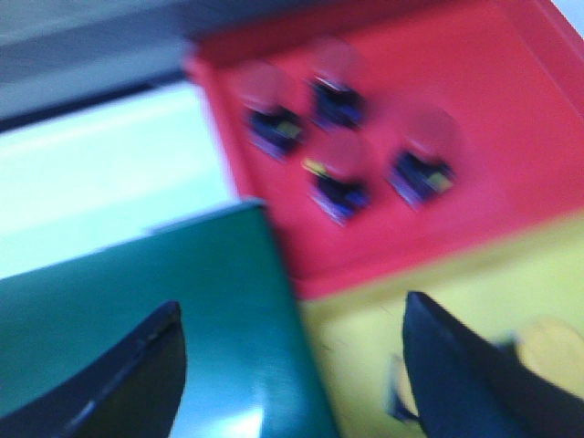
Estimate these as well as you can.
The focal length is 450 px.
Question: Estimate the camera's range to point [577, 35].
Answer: From the lens, point [577, 35] is about 15.3 in away.

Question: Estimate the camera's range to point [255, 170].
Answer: From the lens, point [255, 170] is about 15.1 in away.

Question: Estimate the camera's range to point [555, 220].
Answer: From the lens, point [555, 220] is about 13.2 in away.

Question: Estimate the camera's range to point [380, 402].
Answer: From the lens, point [380, 402] is about 12.1 in away.

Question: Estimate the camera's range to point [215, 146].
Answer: From the lens, point [215, 146] is about 15.8 in away.

